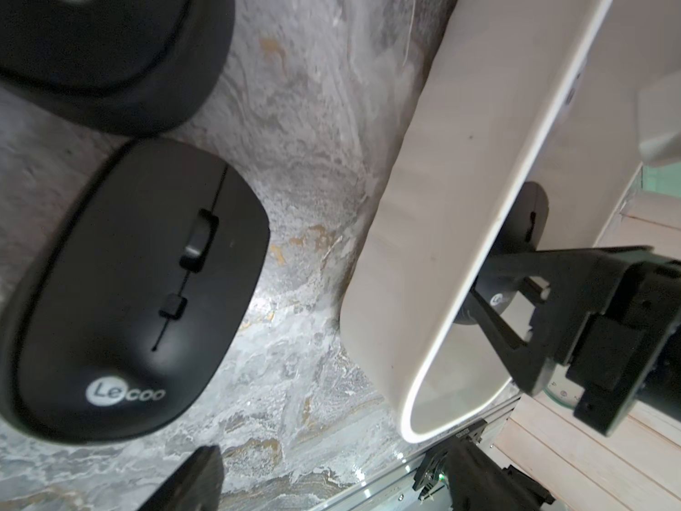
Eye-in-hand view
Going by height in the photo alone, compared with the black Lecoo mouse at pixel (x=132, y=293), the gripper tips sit lower.
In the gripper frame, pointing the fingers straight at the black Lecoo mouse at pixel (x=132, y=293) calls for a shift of 5 cm to the left and 5 cm up.
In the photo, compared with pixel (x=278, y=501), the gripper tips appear higher.
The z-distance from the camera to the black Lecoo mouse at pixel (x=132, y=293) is 8 cm.
